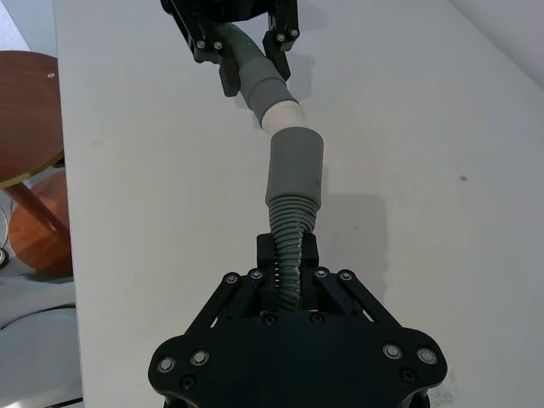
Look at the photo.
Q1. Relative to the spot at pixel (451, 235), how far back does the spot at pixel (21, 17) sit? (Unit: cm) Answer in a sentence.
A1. My estimate is 90.1 cm.

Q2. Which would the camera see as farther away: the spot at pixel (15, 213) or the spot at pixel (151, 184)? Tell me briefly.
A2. The spot at pixel (15, 213), I'd say.

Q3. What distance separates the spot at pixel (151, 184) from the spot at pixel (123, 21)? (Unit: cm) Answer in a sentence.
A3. They're about 24.7 cm apart.

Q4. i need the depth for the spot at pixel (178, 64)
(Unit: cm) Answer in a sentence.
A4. I'd estimate 37.1 cm.

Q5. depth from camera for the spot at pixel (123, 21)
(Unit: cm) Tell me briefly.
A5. Close to 40.7 cm.

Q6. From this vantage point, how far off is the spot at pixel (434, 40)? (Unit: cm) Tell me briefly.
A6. About 38.4 cm.

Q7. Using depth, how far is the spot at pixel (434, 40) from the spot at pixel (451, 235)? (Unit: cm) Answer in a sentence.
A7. It's about 24.5 cm.

